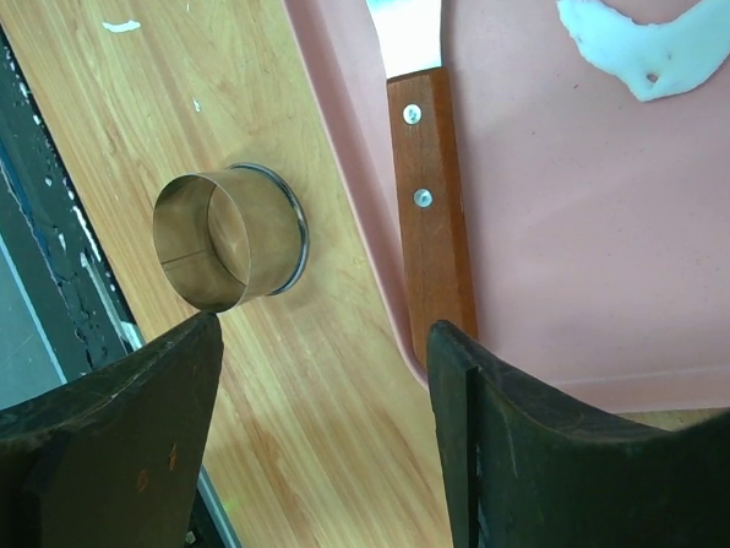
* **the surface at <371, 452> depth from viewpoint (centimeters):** 26.4
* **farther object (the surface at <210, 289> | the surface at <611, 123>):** surface at <210, 289>
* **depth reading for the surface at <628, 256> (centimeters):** 17.7
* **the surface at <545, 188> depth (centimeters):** 18.5
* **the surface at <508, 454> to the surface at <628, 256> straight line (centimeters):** 12.4
